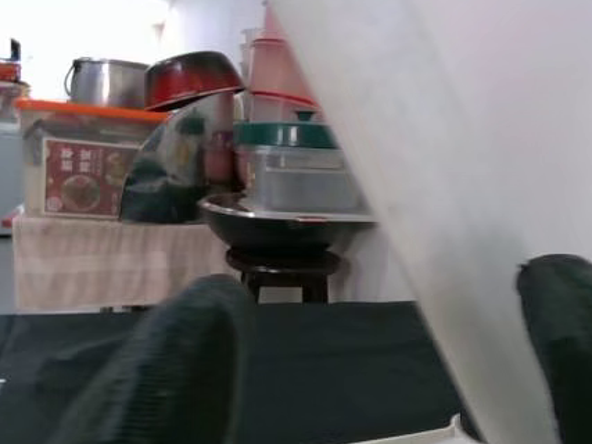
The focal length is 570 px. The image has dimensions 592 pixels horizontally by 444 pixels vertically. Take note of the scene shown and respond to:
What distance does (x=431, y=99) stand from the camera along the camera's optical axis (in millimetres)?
132

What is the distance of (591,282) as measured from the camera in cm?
8.1

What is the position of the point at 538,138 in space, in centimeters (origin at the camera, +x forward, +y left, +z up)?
(80.7, -35.8, 12.4)

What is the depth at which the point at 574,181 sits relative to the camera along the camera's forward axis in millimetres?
751

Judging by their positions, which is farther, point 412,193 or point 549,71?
point 549,71

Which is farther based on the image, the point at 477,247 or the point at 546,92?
the point at 546,92

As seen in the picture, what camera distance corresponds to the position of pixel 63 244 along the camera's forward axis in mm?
1420

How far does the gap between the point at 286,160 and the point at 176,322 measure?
108.7 centimetres

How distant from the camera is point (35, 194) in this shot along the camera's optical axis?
4.682 ft

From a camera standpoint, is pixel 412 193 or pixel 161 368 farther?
pixel 412 193

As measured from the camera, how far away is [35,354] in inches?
25.68

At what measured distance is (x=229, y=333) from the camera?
9.1 centimetres

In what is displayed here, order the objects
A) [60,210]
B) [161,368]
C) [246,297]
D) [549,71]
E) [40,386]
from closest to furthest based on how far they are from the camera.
[161,368] → [246,297] → [40,386] → [549,71] → [60,210]

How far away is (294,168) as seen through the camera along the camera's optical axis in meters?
1.165

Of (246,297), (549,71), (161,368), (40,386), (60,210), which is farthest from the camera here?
(60,210)

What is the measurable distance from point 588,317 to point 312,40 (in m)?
0.089

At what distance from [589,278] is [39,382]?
604mm

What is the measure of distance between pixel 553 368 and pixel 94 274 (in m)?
1.477

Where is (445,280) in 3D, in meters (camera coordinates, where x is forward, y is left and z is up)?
(0.130, -0.035, -0.014)

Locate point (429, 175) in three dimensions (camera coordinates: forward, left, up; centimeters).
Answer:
(12.9, -3.1, 1.1)

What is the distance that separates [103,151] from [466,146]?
4.558ft

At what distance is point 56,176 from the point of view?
4.636 feet

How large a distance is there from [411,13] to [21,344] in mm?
666
